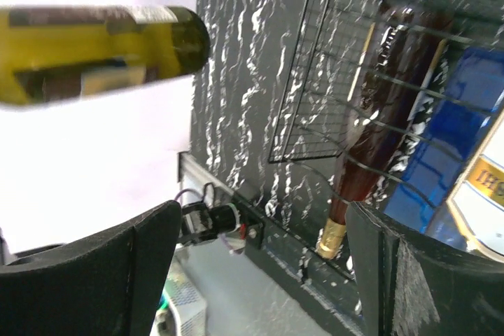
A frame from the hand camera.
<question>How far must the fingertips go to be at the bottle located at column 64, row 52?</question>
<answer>21.0 cm.</answer>
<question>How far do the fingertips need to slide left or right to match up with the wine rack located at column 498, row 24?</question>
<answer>22.0 cm to the right.</answer>
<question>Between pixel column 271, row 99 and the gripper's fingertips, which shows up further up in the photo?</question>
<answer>Pixel column 271, row 99.</answer>
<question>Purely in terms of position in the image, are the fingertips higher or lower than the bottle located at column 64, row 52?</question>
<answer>Lower.</answer>
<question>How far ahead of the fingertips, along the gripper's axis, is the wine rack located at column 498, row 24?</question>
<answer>20.6 cm.</answer>
